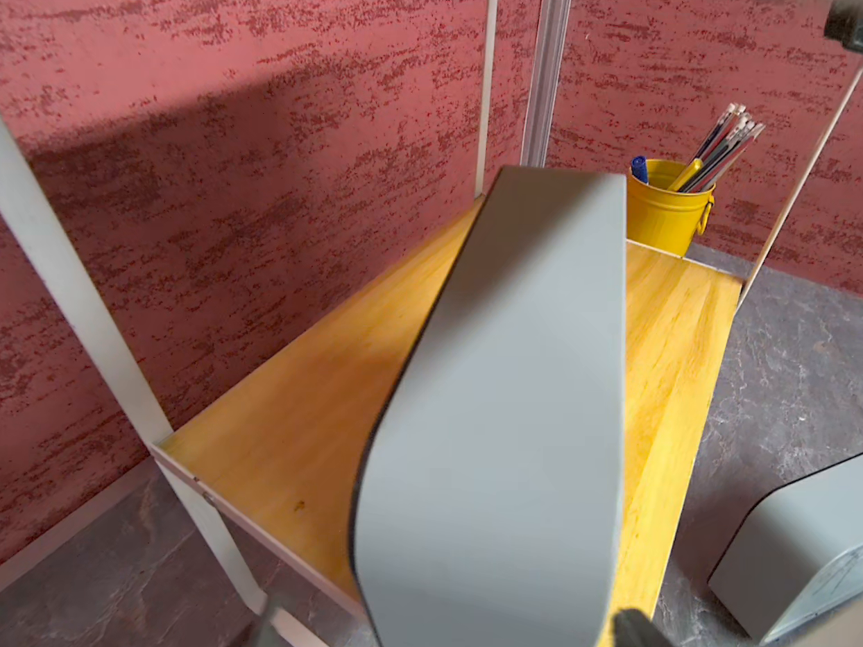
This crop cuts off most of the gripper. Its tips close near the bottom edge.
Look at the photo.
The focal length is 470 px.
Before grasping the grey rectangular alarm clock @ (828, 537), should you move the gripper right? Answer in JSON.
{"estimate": true}
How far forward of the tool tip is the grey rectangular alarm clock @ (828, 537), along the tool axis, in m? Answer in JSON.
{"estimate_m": 0.12}
